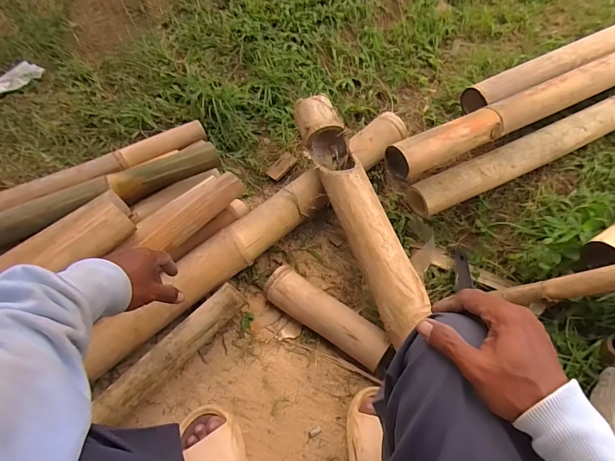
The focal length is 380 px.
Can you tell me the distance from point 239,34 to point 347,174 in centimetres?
60.6

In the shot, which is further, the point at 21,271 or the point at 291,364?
the point at 291,364

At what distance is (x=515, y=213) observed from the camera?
79.2 centimetres

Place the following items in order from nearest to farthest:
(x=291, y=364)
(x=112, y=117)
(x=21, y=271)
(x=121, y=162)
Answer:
(x=21, y=271) < (x=291, y=364) < (x=121, y=162) < (x=112, y=117)

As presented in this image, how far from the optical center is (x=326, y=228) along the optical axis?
0.864 m

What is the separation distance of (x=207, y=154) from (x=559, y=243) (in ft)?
2.358

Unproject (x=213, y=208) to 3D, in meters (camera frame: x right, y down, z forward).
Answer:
(-0.176, -0.042, 0.730)

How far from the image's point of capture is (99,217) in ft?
2.142

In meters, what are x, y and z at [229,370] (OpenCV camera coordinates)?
(-0.144, 0.262, 0.718)

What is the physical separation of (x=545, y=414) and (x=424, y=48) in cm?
107.3

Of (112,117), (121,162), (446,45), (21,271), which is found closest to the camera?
(21,271)

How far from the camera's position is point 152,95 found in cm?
98.4

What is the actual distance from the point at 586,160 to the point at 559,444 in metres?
0.800

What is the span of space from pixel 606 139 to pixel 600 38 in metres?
0.248

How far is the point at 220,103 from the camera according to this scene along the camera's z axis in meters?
0.914

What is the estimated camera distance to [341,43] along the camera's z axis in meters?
1.046

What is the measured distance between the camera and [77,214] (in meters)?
0.679

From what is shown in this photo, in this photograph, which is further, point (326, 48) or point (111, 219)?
point (326, 48)

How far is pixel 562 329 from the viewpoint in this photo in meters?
0.668

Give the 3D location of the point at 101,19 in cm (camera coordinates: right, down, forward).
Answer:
(-57.5, -59.5, 111.9)

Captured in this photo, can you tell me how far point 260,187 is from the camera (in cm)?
91.0

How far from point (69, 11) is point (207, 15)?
38.5cm

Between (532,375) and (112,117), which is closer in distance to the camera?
(532,375)
